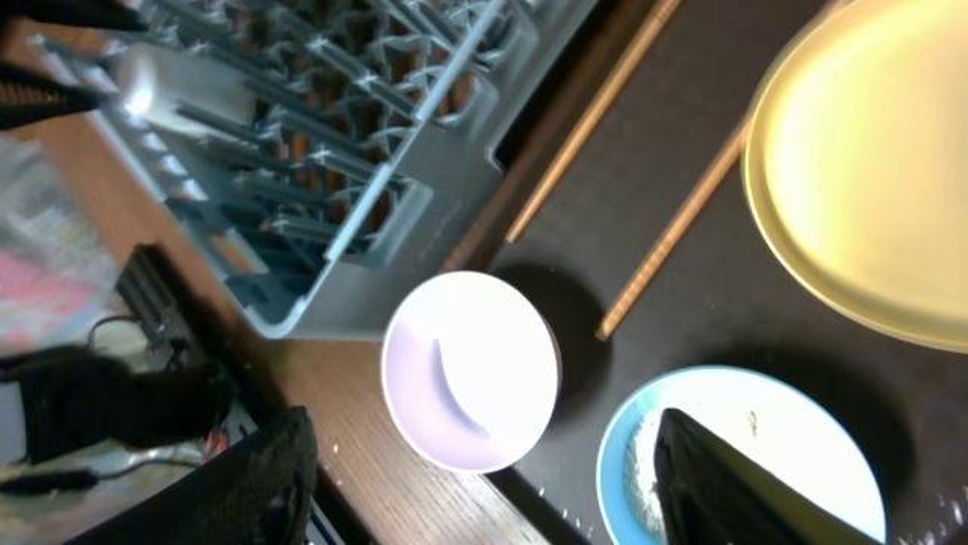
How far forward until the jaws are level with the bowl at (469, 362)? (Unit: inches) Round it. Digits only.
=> 8
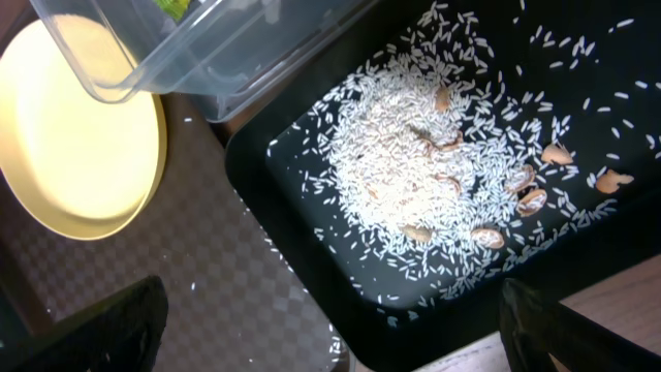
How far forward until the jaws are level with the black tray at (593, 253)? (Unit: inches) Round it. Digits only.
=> 3
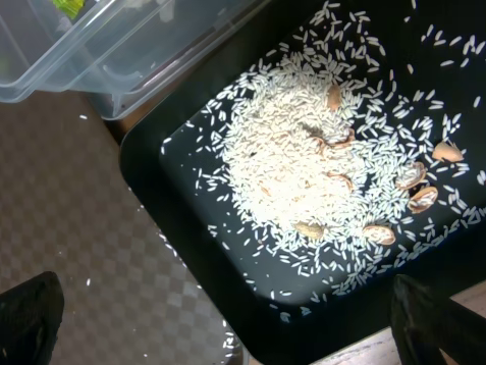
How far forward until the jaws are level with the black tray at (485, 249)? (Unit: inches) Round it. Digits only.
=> 3
